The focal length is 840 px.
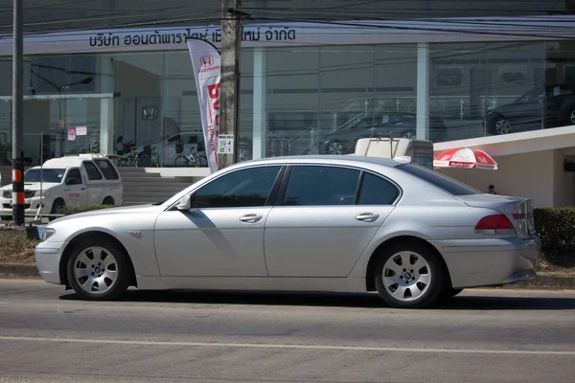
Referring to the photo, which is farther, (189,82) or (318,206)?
(189,82)

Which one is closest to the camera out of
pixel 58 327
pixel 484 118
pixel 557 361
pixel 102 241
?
pixel 557 361

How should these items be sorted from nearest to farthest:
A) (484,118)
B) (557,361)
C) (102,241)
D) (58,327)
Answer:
1. (557,361)
2. (58,327)
3. (102,241)
4. (484,118)

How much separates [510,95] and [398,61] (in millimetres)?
4240

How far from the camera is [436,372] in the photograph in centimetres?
597

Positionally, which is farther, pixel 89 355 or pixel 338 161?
pixel 338 161

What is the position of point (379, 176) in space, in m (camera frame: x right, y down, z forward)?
(0.96, -0.16, 8.81)

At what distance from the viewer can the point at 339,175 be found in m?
8.88

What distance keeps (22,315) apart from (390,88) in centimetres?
2406

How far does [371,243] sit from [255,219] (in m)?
1.25

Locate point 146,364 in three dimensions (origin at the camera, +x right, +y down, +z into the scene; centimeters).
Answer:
(-106, 129, 627)

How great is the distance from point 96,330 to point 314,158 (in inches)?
118

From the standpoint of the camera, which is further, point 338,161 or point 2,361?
point 338,161

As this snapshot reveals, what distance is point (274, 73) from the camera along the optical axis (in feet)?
105

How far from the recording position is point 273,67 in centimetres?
3195

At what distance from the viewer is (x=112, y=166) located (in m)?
26.5

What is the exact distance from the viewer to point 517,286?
11398 mm

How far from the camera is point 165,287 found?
916 cm

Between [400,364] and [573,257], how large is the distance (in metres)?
7.03

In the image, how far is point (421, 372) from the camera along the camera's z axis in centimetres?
597

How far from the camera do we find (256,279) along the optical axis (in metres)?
8.84

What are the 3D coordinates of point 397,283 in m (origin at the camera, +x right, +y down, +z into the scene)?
(1.12, 0.95, 8.56)

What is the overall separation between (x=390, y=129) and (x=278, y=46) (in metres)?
5.27
